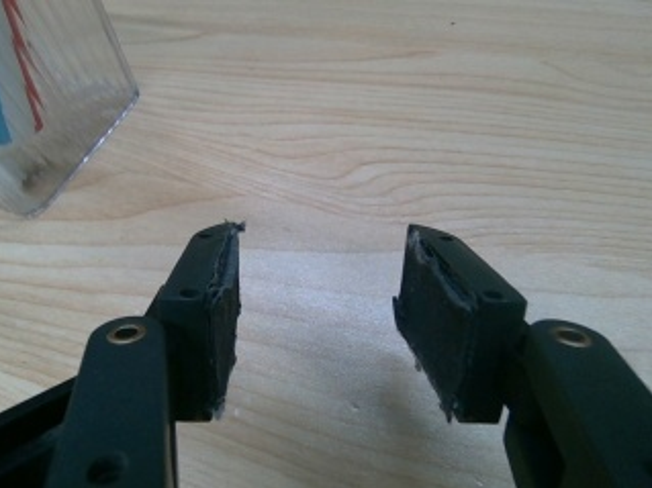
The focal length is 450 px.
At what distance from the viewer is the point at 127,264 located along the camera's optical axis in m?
0.152

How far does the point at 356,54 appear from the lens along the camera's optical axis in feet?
0.672

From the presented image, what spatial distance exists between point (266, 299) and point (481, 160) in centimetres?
9.2

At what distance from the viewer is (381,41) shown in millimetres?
208

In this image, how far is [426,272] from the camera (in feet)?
0.302

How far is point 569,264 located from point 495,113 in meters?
0.068

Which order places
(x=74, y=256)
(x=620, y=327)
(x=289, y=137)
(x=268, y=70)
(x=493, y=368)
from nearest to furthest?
(x=493, y=368)
(x=620, y=327)
(x=74, y=256)
(x=289, y=137)
(x=268, y=70)

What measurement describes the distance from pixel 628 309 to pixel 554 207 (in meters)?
0.038

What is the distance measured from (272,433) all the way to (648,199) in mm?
139

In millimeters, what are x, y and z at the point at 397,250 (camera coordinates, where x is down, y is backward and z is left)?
(2, -148, -23)

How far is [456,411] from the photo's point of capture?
81 millimetres

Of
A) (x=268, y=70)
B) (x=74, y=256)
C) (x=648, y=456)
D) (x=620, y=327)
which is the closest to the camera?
(x=648, y=456)

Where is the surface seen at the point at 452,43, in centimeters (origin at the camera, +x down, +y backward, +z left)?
(-8.9, -20.3, -5.6)

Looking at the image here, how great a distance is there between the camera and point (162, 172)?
0.174 m

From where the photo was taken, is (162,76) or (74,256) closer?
(74,256)

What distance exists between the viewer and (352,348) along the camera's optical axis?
132 mm

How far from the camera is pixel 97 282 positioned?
0.149m

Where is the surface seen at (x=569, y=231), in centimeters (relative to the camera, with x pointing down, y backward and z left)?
(-0.4, -14.8, -7.7)

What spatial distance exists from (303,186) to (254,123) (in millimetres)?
42

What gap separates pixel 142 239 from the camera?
0.516 ft

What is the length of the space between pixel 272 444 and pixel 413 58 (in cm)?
16.7

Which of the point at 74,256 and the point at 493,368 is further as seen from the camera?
the point at 74,256

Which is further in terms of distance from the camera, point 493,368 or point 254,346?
point 254,346
